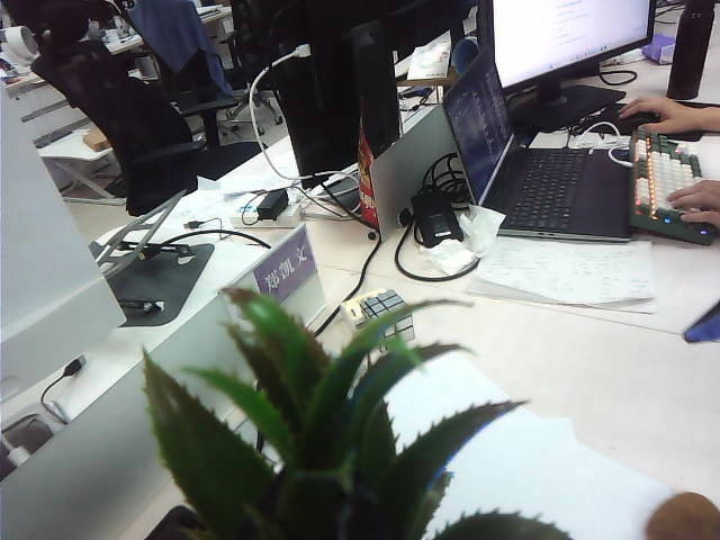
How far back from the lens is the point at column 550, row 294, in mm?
About 785 millimetres.
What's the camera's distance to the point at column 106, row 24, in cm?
About 410.2 centimetres from the camera.
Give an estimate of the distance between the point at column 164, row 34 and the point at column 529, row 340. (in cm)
Straight line: 309.2 centimetres.
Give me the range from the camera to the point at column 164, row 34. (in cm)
Around 302.0 centimetres.
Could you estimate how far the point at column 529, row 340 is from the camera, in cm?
It's about 71.9 centimetres away.
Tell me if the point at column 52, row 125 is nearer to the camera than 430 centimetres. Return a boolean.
True
